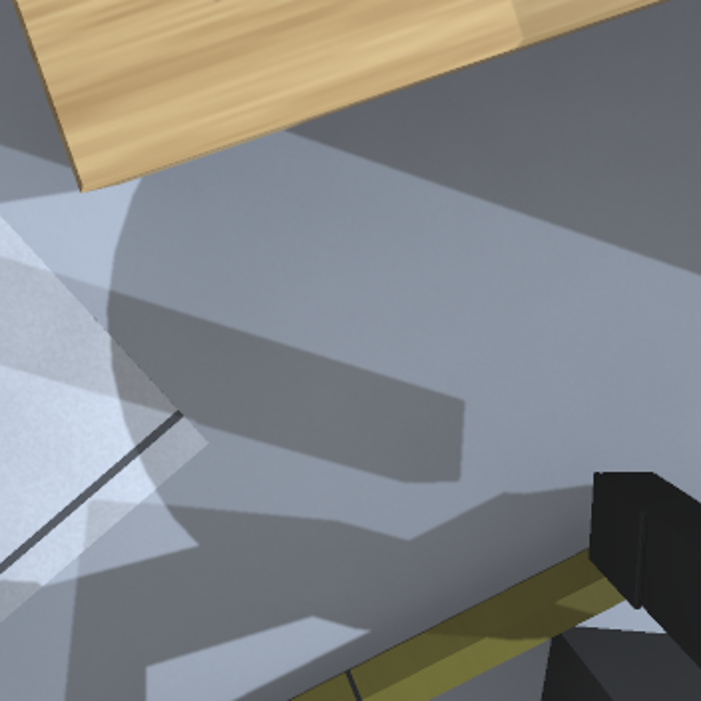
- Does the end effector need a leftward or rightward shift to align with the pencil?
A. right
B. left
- A
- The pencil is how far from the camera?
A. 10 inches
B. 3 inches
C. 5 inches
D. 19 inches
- C
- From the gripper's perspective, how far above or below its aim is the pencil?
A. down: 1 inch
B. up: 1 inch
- A
